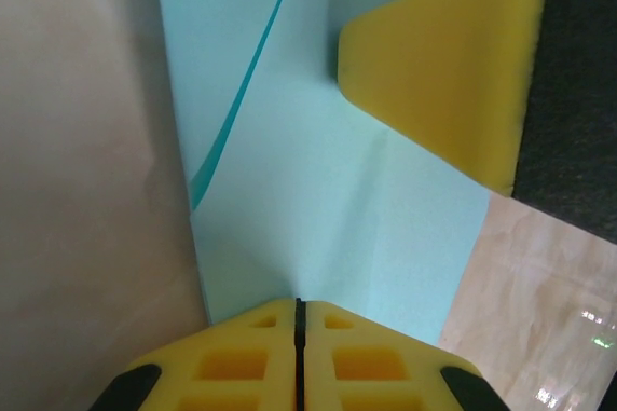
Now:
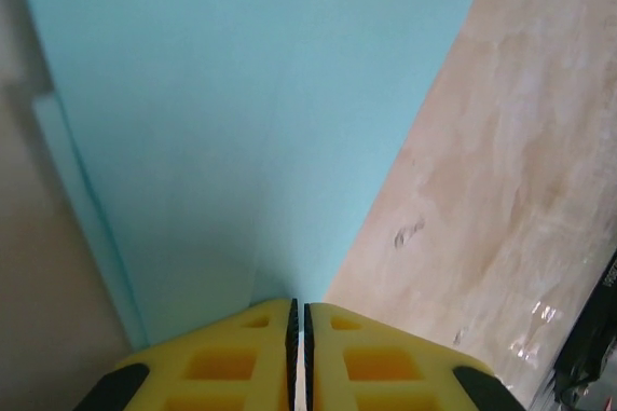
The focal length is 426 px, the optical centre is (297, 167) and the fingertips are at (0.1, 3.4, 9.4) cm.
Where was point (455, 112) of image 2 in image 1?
[478, 291]
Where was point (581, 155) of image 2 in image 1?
[591, 274]
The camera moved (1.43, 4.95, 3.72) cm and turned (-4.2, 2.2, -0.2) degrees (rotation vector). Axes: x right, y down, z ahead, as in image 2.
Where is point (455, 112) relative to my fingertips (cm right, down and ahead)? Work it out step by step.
Same point in image 1: (478, 291)
Lens distortion: small
Without the rotation = (478, 291) rotated by (4.2, -2.2, 0.2) degrees = (456, 257)
Disparity in y = 257 - 112 = 145 px
Pixels from centre = 257 - 167 = 90 px
Depth = (focal length · move down - pixels from centre · move ahead) / disparity = (426 · 4.95 - 90 · 3.72) / 145 = (2108.7 - 334.8) / 145 = 1773.9 / 145 = 12.2 cm
Right of the camera = (x - centre x) · depth / focal length = (455 - 297) · 12.2 / 426 = 4.5 cm
Down from the camera = (y - centre y) · depth / focal length = (112 - 167) · 12.2 / 426 = -1.6 cm
From the fingertips = (right, down, depth) - fingertips = (4.5, -1.6, 12.2) - (0.1, 3.4, 9.4) = (4.4, -5.0, 2.8) cm
Would the fingertips close on that exact spot? no
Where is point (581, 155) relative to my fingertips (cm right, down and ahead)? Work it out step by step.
Same point in image 1: (591, 274)
Lens distortion: small
Without the rotation = (591, 274) rotated by (4.2, -2.2, 0.2) degrees = (563, 240)
Disparity in y = 240 - 155 = 85 px
Pixels from centre = 240 - 167 = 73 px
Depth = (focal length · move down - pixels from centre · move ahead) / disparity = (426 · 4.95 - 73 · 3.72) / 85 = (2108.7 - 271.56) / 85 = 1837.14 / 85 = 21.6 cm
Right of the camera ≈ 14.6 cm
Down from the camera ≈ -0.6 cm
From the fingertips = (right, down, depth) - fingertips = (14.6, -0.6, 21.6) - (0.1, 3.4, 9.4) = (14.5, -4.0, 12.2) cm
Would the fingertips close on that exact spot? no
